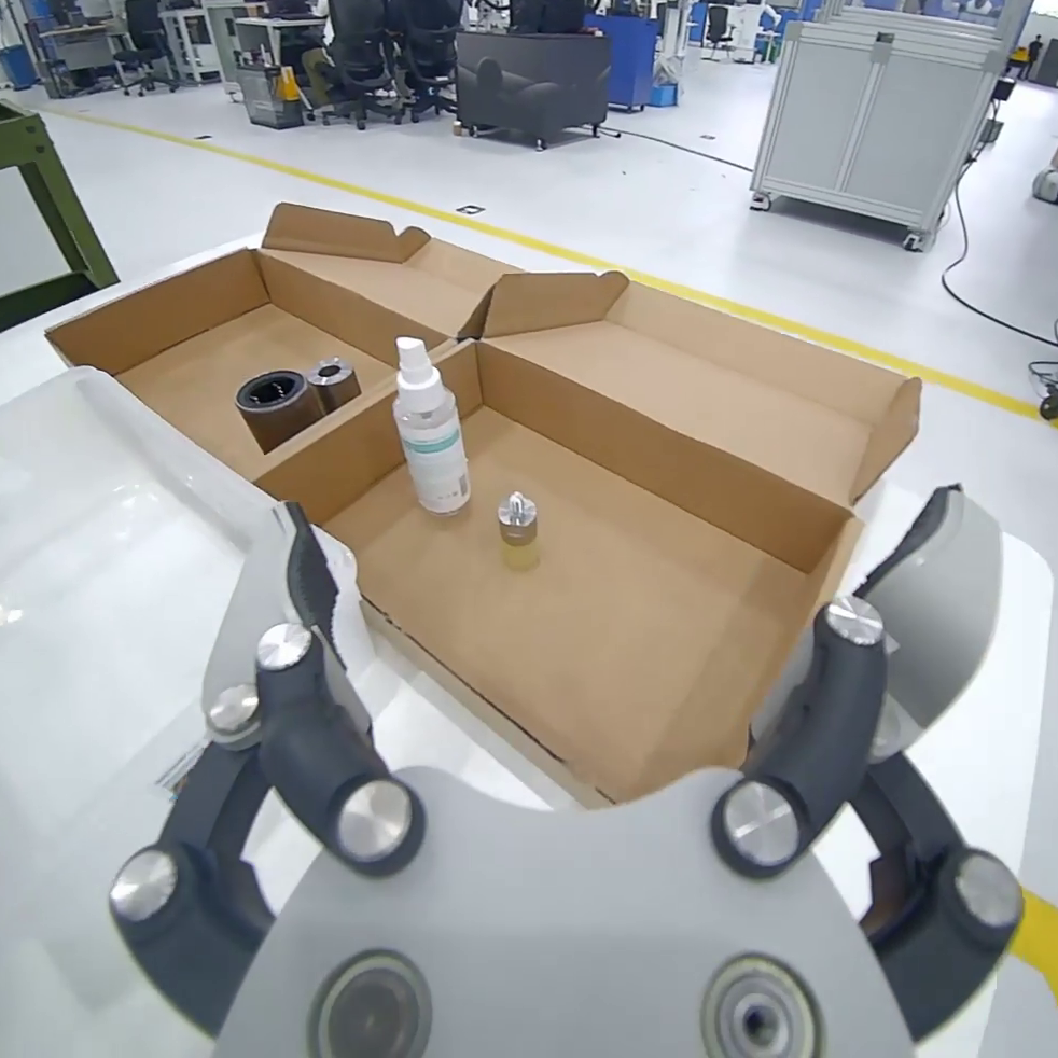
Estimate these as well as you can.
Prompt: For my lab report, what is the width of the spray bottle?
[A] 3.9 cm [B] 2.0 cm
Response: A

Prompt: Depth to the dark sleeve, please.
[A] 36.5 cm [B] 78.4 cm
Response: A

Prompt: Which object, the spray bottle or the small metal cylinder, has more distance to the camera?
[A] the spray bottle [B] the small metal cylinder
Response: B

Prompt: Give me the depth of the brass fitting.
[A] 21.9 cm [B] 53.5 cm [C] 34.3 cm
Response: C

